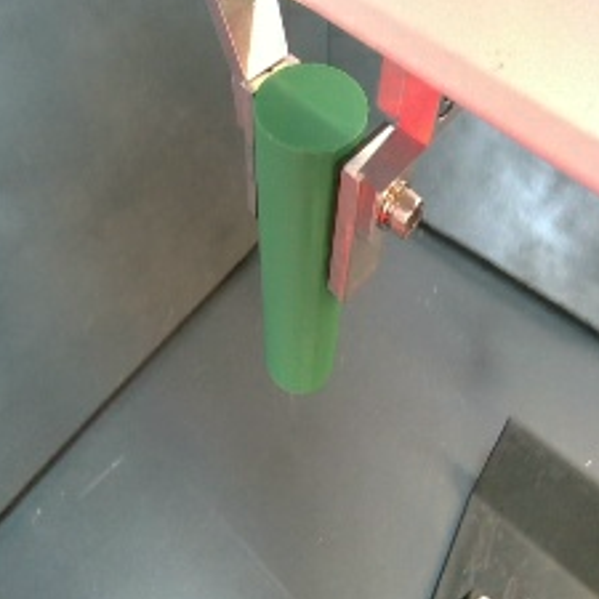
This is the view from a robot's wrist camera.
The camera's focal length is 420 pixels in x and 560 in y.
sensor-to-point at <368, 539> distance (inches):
9.4
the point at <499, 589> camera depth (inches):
8.8
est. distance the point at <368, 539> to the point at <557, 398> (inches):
6.3
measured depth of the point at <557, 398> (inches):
11.7
